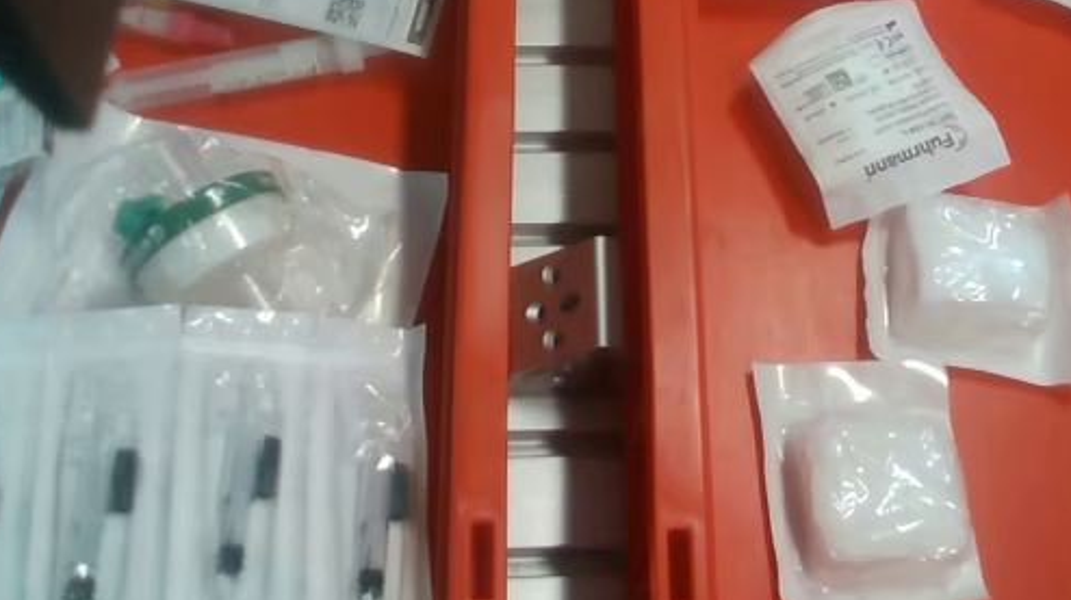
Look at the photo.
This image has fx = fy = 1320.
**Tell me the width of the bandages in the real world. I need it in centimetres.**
6.9 centimetres

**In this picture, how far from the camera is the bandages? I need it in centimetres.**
49.6 centimetres

